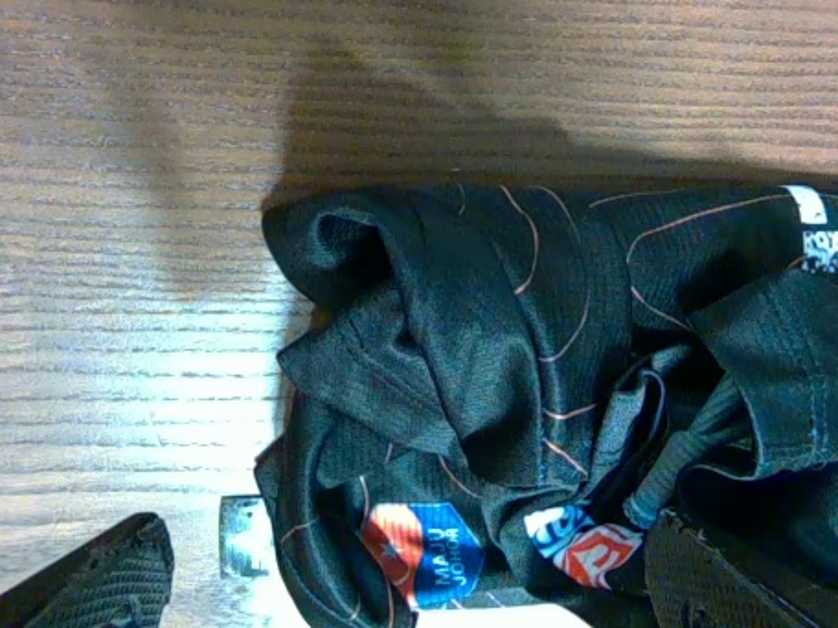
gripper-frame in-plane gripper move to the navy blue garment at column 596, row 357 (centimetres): right: 4.2; up: 0.9
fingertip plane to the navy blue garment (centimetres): 4.6
